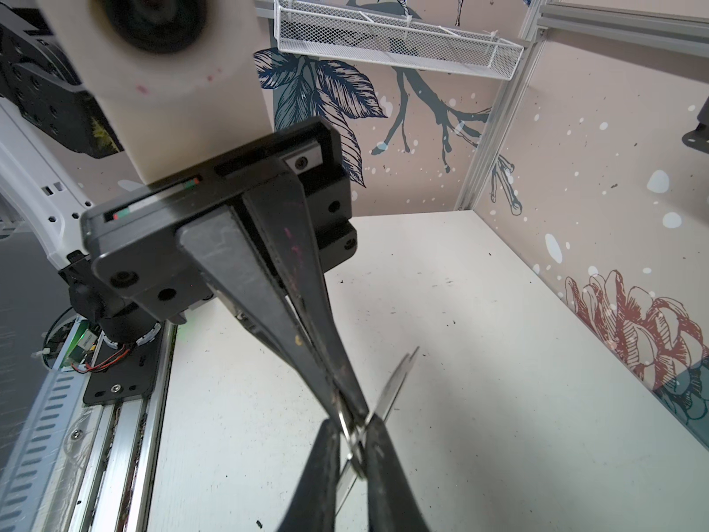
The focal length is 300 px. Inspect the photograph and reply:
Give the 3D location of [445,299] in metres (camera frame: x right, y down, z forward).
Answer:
(0.171, 0.060, 0.568)

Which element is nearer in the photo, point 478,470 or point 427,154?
point 478,470

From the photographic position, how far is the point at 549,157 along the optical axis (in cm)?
65.0

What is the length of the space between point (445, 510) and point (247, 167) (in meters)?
0.390

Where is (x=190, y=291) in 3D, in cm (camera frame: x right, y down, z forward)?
(-7.2, 1.0, 13.0)

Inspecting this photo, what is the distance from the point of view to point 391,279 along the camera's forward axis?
0.588 m

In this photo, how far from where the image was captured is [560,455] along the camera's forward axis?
1.293 ft

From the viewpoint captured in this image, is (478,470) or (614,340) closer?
(478,470)

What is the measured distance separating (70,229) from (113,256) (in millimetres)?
311

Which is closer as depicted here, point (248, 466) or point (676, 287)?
point (248, 466)

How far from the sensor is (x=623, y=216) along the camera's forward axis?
1.759 ft

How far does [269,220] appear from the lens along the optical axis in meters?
0.103

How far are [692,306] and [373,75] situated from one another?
0.661 meters

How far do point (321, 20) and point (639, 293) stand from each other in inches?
27.48

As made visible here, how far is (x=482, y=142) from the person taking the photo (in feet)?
2.554

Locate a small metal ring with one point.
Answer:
[357,438]

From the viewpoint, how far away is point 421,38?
1.815 feet

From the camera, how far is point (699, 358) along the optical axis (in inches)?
18.05
